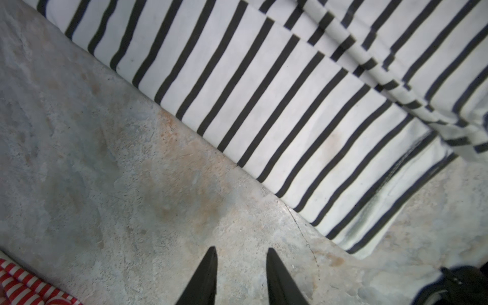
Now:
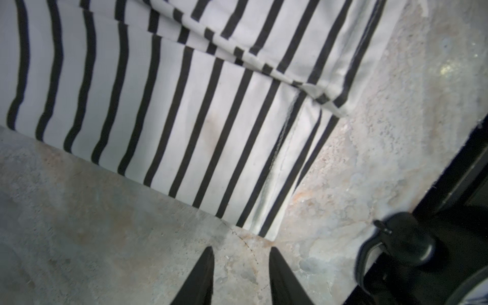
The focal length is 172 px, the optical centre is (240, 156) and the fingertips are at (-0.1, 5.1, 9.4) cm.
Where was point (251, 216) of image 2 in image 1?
[344, 231]
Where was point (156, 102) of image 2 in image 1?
[292, 107]
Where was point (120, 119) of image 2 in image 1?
[254, 114]
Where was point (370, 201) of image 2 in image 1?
[444, 248]
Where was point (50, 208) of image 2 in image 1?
[148, 179]
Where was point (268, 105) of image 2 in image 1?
[393, 135]
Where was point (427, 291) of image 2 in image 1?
out of view
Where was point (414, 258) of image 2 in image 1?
out of view
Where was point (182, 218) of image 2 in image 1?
[265, 219]
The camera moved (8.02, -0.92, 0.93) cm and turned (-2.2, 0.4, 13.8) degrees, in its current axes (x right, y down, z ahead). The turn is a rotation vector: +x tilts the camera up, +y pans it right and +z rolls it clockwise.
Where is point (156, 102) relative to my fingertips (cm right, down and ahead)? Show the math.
Match in image 1: (292, 107)
Lens distortion: small
Without the rotation = (292, 107) rotated by (2.2, -0.4, -13.8) degrees = (277, 89)
Disparity in x = 277 − 156 = 121 px
Pixels from centre = 277 − 240 = 37 px
Depth = (focal length × move right − pixels from centre × move ahead) ÷ disparity = (172 × 8.02 − 37 × 0.93) ÷ 121 = (1379.44 − 34.41) ÷ 121 = 1345.03 ÷ 121 = 11.1 cm
Right of the camera ≈ -5.5 cm
Down from the camera ≈ -3.3 cm
Offset = (right, down, depth) − fingertips = (-5.5, -3.3, 11.1) − (-0.1, 5.1, 9.4) = (-5.4, -8.4, 1.7) cm
Between the fingers? no
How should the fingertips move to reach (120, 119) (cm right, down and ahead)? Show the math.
Match in image 1: (254, 114)
Lens distortion: small
Without the rotation = (254, 114) rotated by (2.2, -0.4, -13.8) degrees = (242, 105)
Disparity in x = 242 − 120 = 122 px
Pixels from centre = 242 − 240 = 2 px
Depth = (focal length × move right − pixels from centre × move ahead) ÷ disparity = (172 × 8.02 − 2 × 0.93) ÷ 122 = (1379.44 − 1.86) ÷ 122 = 1377.58 ÷ 122 = 11.3 cm
Right of the camera = (x − centre x) × depth ÷ focal length = (120 − 240) × 11.3 ÷ 172 = -7.9 cm
Down from the camera = (y − centre y) × depth ÷ focal length = (119 − 156) × 11.3 ÷ 172 = -2.4 cm
Offset = (right, down, depth) − fingertips = (-7.9, -2.4, 11.3) − (-0.1, 5.1, 9.4) = (-7.8, -7.5, 1.9) cm
Between the fingers? no
